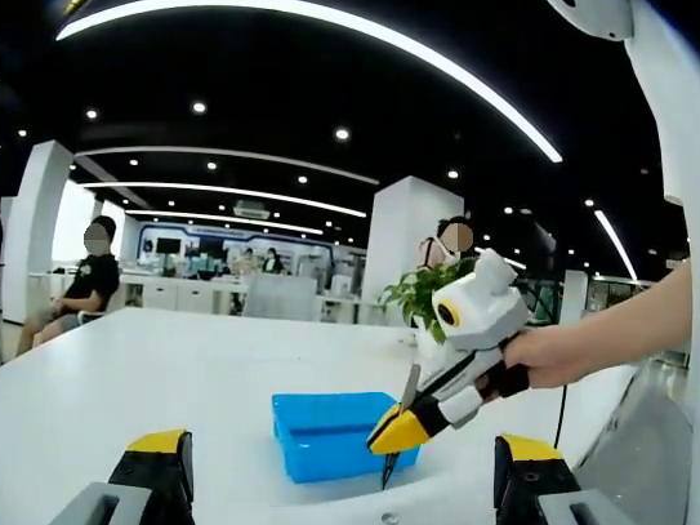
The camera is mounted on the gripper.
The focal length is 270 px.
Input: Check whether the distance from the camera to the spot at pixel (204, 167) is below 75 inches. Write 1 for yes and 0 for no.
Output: 0
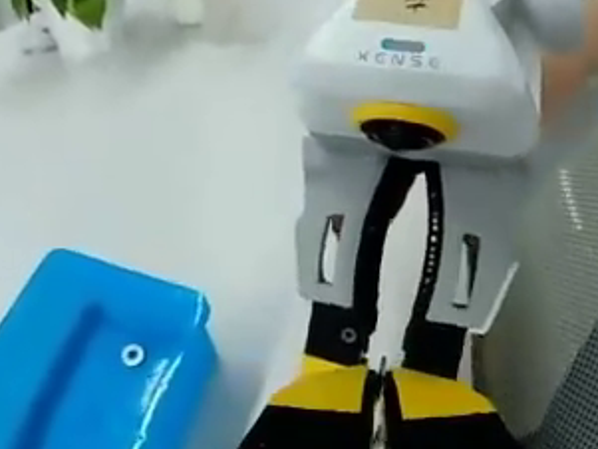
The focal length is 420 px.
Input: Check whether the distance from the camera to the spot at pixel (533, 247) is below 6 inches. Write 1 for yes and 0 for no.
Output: 0
